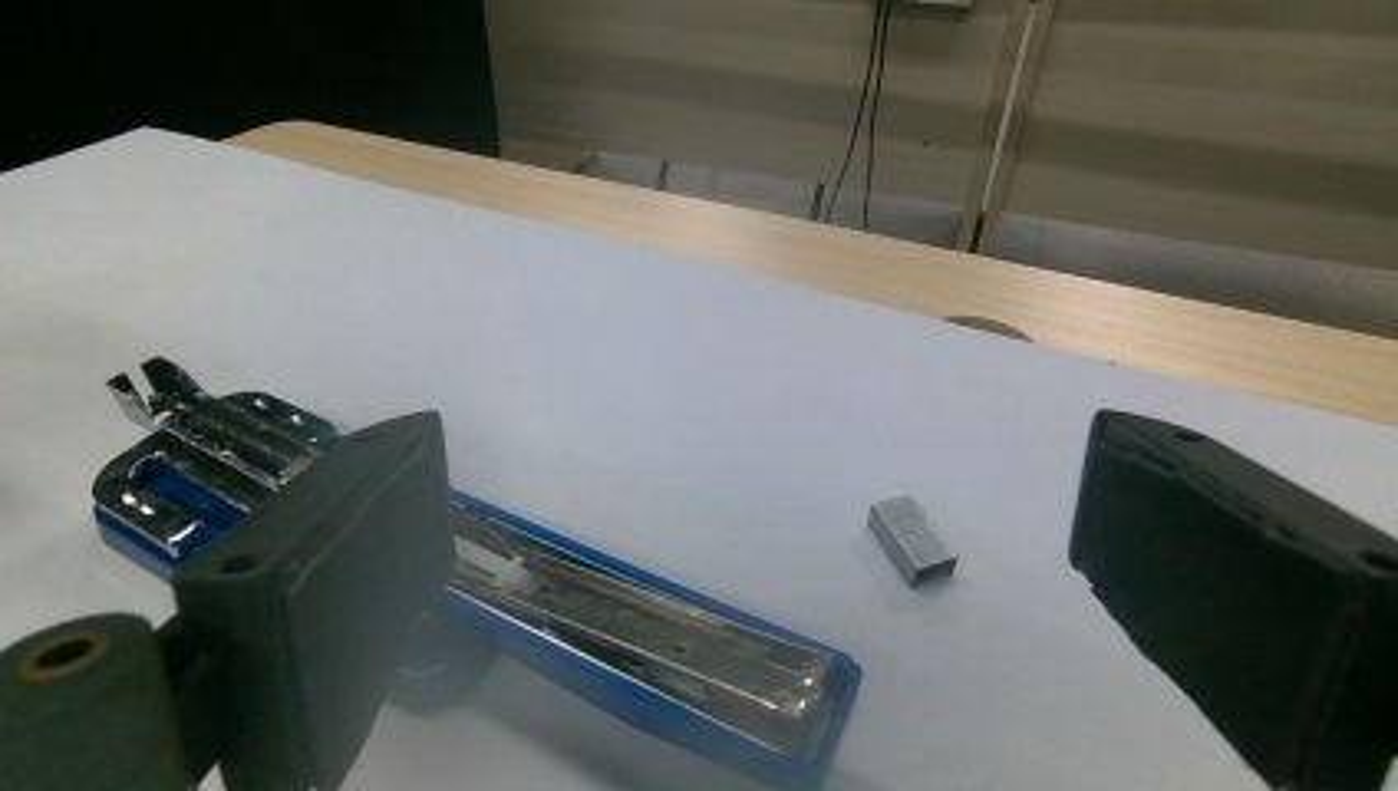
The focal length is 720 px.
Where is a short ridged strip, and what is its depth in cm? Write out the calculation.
Pixel: (911, 542)
Opposite edges: (881, 502), (938, 578)
Apparent span = √((938 − 881)² + (578 − 502)²) = 95 px
Actual span ≈ 2.5 cm
Depth = focal length × actual span ÷ apparent span = 720 × 2.5 ÷ 95 = 18.9 cm
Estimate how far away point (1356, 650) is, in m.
0.06
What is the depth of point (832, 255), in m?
0.37
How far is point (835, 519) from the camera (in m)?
0.20
